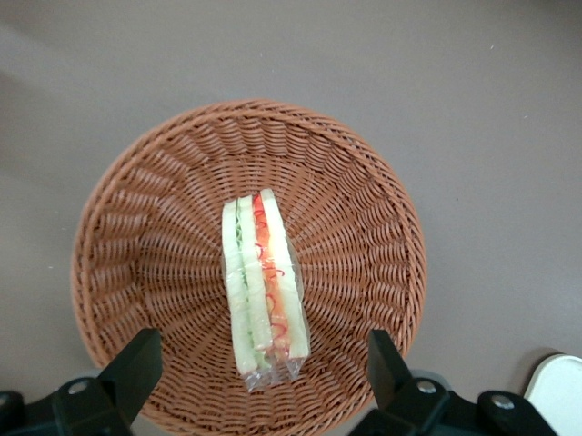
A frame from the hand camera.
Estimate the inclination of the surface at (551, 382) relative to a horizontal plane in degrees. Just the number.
1
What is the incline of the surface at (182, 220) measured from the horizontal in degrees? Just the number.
4
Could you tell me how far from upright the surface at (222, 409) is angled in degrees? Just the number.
38
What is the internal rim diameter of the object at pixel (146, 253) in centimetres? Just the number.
26.4
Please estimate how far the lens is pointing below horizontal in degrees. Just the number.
86
